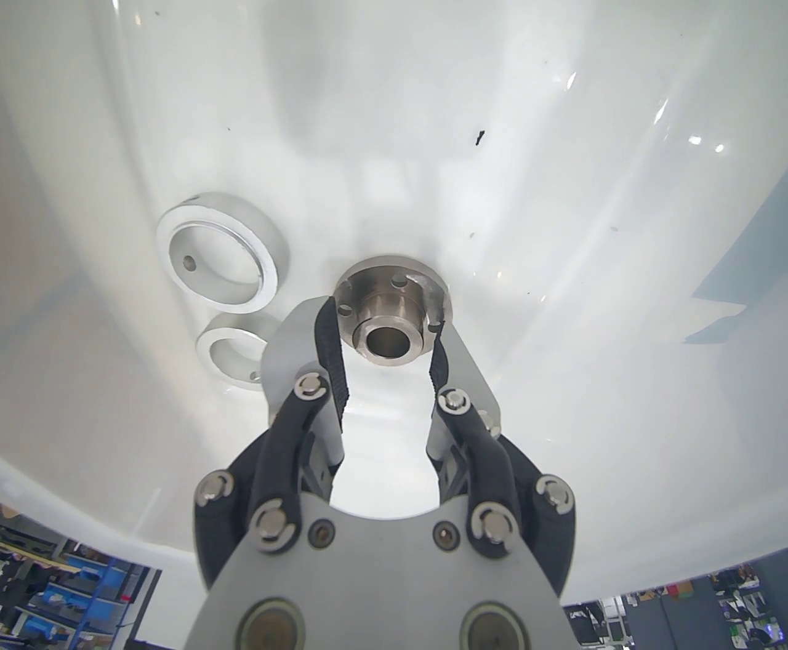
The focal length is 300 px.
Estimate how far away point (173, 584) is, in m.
0.61
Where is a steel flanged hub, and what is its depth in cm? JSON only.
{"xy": [389, 320], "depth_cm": 12.1}
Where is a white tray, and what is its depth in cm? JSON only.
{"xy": [554, 183], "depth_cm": 10.0}
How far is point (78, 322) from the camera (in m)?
0.14
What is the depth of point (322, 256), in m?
0.12
